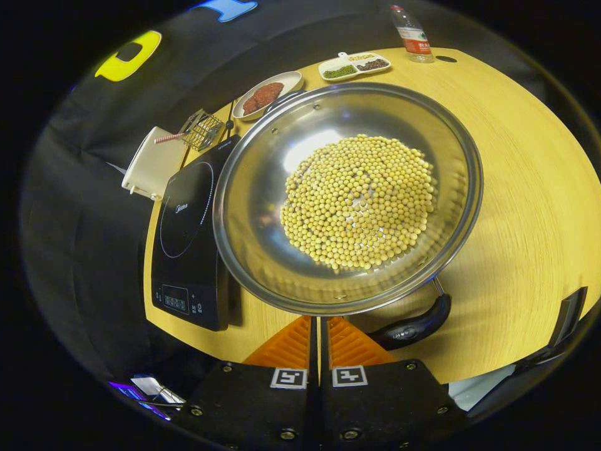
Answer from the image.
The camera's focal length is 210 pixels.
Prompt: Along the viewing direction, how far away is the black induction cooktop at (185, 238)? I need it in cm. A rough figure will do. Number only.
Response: 28

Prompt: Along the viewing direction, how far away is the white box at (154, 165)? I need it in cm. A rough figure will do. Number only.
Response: 41

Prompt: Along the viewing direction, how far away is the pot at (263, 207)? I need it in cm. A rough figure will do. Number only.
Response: 23

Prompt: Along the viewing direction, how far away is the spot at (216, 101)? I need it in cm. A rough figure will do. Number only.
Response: 52

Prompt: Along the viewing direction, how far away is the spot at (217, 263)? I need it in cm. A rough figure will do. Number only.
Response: 23

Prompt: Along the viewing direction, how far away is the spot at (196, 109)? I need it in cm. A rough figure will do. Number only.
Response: 54

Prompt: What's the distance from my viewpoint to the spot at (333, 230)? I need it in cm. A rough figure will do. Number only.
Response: 20

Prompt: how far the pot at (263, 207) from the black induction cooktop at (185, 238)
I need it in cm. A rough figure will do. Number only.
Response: 15

